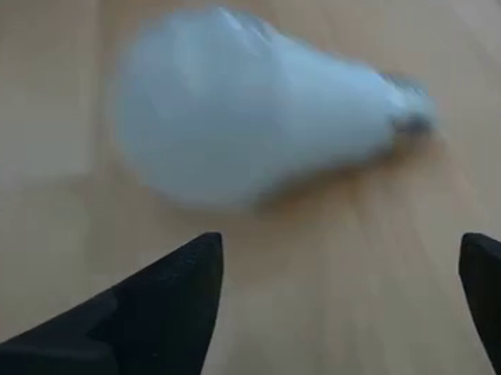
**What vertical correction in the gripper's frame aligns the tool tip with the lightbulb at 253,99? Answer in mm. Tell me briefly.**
Go 29 millimetres up.

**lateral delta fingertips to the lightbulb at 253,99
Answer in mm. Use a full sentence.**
Seen from the wrist camera, the lightbulb at 253,99 is offset from the fingertips by 23 millimetres left.

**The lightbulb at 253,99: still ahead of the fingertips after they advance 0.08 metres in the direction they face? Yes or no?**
No.

